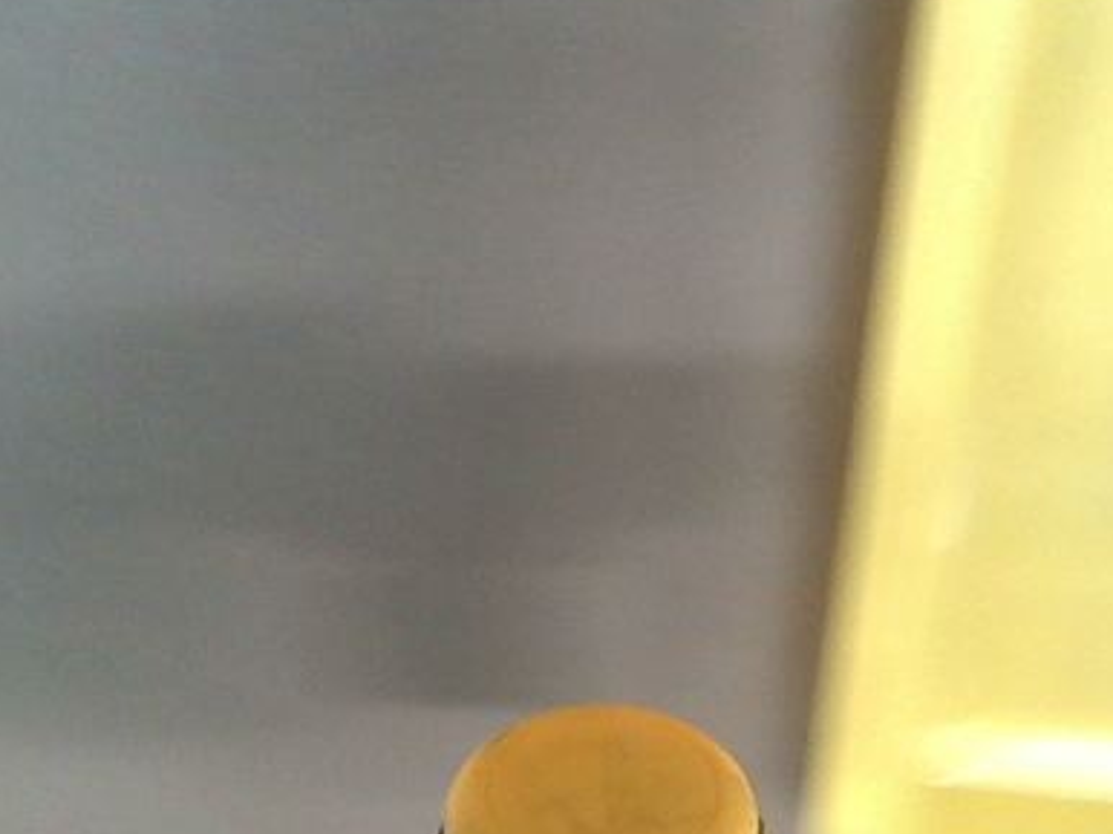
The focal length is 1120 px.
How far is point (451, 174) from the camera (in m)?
0.215
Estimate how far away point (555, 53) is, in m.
0.201
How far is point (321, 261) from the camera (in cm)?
22.7
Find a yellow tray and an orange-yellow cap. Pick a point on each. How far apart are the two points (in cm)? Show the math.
Yellow tray: at (1102, 494), depth ≈ 23.9 cm
Orange-yellow cap: at (604, 821), depth ≈ 12.9 cm
Offset in the image plane ≈ 10.6 cm
Depth offset = 23.9 - 12.9 = 11.0 cm
Straight-line distance = √(offset in the image plane² + depth offset²) = √(10.6² + 11.0²) = 15.3 cm
